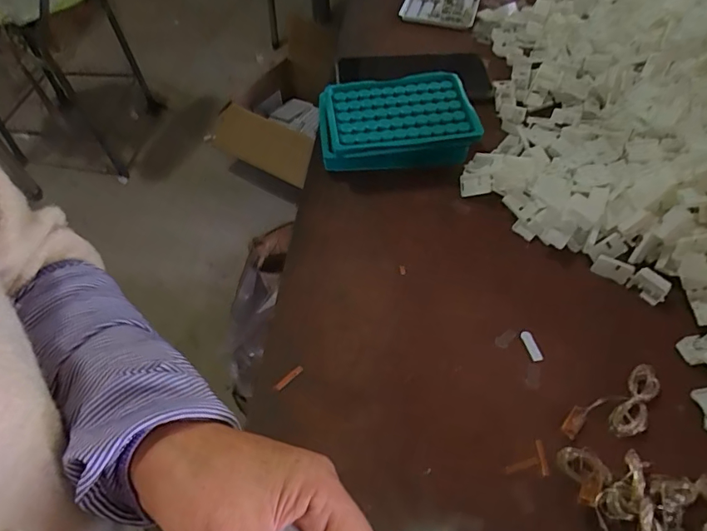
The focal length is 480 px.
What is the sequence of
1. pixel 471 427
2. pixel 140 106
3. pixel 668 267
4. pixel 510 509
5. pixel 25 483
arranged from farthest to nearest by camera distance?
1. pixel 140 106
2. pixel 668 267
3. pixel 471 427
4. pixel 510 509
5. pixel 25 483

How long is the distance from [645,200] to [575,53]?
0.795 feet

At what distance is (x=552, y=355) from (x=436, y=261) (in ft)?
0.372

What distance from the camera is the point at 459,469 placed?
299 mm

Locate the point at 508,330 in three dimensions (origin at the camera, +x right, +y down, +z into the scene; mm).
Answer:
(116, 49, 355)

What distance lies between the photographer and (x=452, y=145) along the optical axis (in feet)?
1.413

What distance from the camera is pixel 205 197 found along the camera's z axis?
5.331 feet

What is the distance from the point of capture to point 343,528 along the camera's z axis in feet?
0.690

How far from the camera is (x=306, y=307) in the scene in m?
0.367

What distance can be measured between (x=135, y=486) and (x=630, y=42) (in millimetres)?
580

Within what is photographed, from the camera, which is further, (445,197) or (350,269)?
(445,197)

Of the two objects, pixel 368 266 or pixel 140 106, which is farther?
pixel 140 106

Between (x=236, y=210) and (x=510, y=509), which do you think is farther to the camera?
(x=236, y=210)

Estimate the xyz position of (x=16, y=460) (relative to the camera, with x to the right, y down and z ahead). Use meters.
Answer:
(-0.152, 0.088, 0.214)

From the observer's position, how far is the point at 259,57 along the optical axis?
2.034 meters

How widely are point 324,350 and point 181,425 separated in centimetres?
12.8

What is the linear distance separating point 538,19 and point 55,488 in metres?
0.683

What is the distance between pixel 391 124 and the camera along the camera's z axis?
436 millimetres

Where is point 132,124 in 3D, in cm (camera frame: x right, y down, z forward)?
(-82.8, -52.9, 178.3)

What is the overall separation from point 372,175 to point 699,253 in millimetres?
273

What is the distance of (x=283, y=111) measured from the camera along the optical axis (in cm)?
166.4

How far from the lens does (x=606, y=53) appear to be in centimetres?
53.6

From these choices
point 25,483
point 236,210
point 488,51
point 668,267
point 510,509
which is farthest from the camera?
point 236,210
